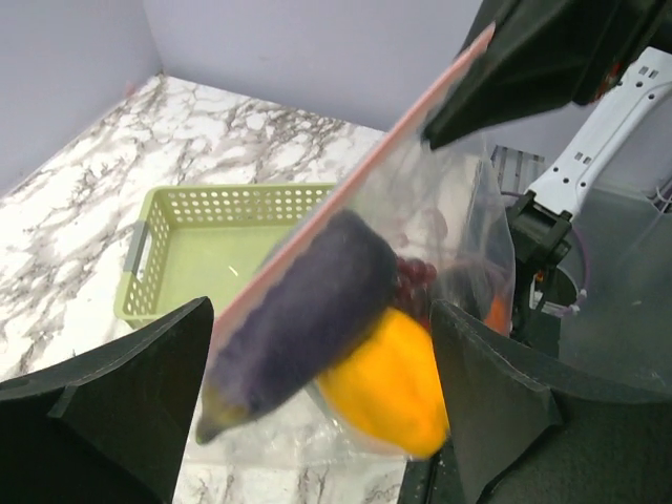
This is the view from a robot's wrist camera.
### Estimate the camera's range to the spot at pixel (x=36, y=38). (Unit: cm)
64.5

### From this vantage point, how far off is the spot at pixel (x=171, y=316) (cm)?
12.4

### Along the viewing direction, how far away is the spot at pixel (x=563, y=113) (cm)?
70.6

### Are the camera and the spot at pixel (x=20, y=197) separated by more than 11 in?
yes

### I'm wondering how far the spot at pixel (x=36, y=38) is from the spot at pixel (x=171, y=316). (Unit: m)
0.766

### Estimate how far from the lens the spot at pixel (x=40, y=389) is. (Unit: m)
0.071

